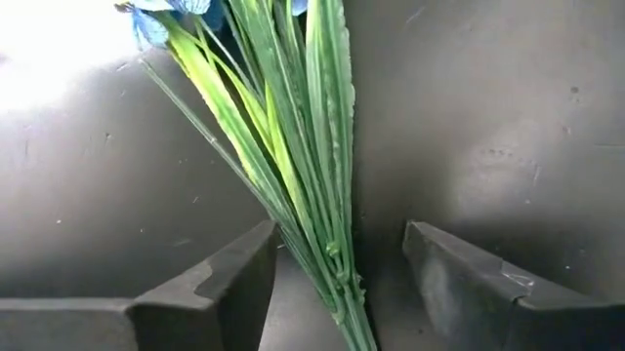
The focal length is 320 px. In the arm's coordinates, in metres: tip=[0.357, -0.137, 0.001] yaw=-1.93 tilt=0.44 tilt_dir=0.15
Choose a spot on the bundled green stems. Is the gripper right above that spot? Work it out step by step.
Bundled green stems: pixel (308, 211)
Going straight down, the gripper lands at: (344, 233)
Gap right in the image ≈ -0.011 m
Gap up in the image ≈ 0.007 m
Image right, in the arm's axes = (cos(yaw), sin(yaw)) = (cos(-1.93), sin(-1.93)) = (-0.352, -0.936)
Image up, in the arm's axes = (-sin(yaw), cos(yaw)) = (0.936, -0.352)
Move = gap right × image right + gap up × image up = -0.011 × (-0.352, -0.936) + 0.007 × (0.936, -0.352) = (0.010, 0.008) m
Target = tip + move = (0.357, -0.137) + (0.010, 0.008) = (0.367, -0.129) m
Distance to move = √(0.010² + 0.008²) = 0.013 m
Lined up (within 0.02 m)? 0.013 < 0.02, so yes
